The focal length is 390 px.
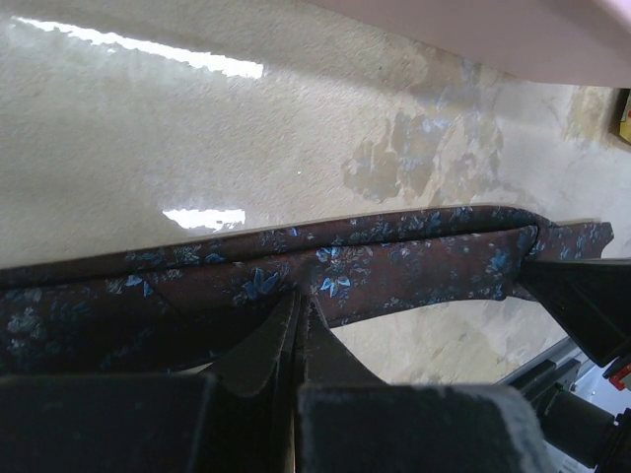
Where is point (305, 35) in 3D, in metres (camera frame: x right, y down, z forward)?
(-0.005, -0.067, 0.125)

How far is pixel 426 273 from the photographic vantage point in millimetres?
203

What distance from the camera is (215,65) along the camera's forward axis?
110 millimetres

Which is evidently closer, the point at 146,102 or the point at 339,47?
the point at 146,102

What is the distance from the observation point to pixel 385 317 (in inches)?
8.02

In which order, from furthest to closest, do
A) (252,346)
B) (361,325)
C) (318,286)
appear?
(361,325) > (318,286) > (252,346)

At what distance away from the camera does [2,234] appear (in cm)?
9.0

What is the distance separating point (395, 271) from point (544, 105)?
0.161m

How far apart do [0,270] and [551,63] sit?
0.204 metres

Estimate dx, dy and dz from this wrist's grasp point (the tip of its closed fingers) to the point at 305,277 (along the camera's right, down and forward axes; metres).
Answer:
(0.002, -0.009, 0.005)

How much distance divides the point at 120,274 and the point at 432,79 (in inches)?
5.82

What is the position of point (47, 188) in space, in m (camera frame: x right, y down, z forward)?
(-0.067, -0.013, 0.093)

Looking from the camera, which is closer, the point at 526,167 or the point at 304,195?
the point at 304,195

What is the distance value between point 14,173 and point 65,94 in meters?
0.022

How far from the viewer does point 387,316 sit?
204 mm

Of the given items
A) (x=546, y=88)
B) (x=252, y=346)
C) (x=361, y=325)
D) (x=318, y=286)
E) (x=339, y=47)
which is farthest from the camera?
(x=546, y=88)

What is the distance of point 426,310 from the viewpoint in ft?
0.751

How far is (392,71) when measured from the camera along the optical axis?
0.507 feet

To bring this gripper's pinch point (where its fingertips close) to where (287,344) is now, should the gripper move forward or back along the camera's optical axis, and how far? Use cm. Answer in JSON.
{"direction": "back", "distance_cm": 5.4}

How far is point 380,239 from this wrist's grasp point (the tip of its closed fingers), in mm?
53

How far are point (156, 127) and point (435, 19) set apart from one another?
0.093m

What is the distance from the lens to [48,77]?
0.287 ft

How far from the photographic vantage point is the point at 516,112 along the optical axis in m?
0.226

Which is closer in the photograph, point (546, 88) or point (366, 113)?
point (366, 113)

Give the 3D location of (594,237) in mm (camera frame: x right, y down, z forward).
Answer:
(258, -2, 360)

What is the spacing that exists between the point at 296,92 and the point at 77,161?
2.73 inches

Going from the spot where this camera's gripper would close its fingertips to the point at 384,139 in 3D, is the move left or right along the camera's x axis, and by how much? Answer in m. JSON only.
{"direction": "right", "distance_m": 0.034}
